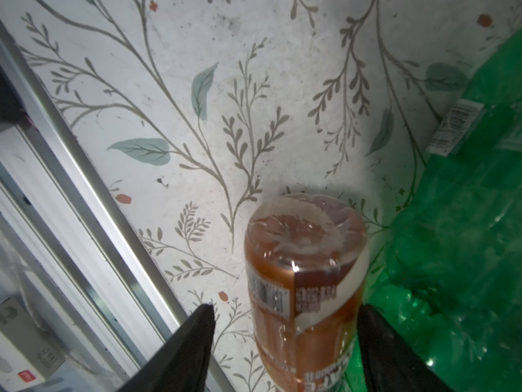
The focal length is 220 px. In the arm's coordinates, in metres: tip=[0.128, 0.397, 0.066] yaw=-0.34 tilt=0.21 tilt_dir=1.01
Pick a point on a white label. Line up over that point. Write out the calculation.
White label: pixel (462, 115)
Spot straight below the gripper: (284, 316)
Error right in the picture ≈ 0.098 m
Error up in the picture ≈ 0.080 m
Picture right, in the arm's axes = (cos(yaw), sin(yaw)) = (cos(-0.34), sin(-0.34)) = (0.943, -0.333)
Picture up, in the arm's axes = (-sin(yaw), cos(yaw)) = (0.333, 0.943)
Move = error right * picture right + error up * picture up = 0.098 * (0.943, -0.333) + 0.080 * (0.333, 0.943) = (0.119, 0.043) m
Goal = tip + move = (0.128, 0.397) + (0.119, 0.043) = (0.247, 0.440) m
Length of the move = sqrt(0.119^2 + 0.043^2) = 0.127 m
Lined up before the move (within 0.02 m)? 0.127 >= 0.02, so no
